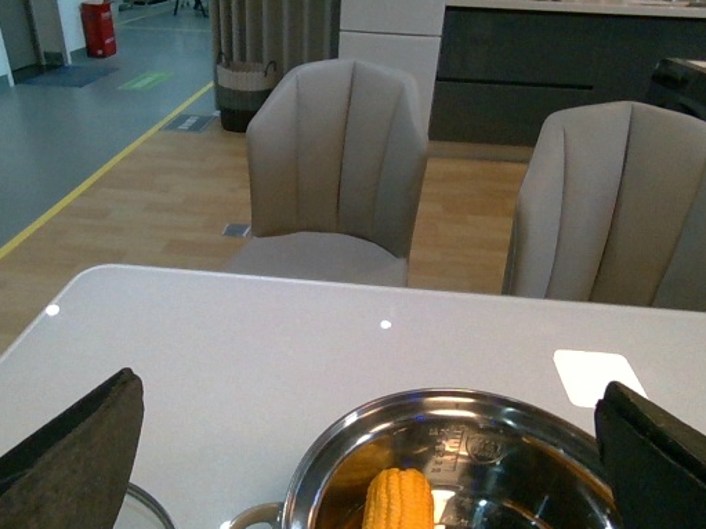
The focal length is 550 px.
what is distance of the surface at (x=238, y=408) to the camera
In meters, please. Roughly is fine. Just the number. 0.58
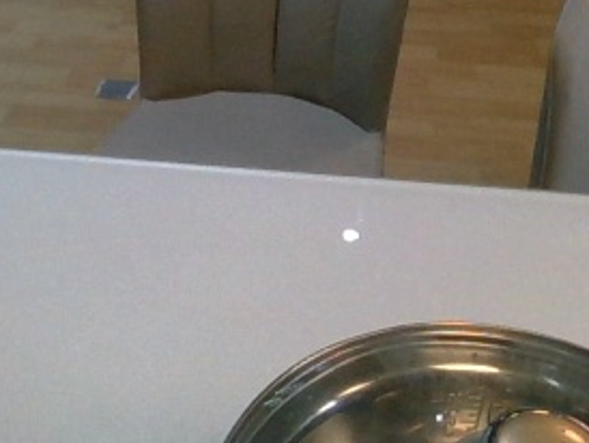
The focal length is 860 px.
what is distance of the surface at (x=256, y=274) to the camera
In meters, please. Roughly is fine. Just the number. 0.69
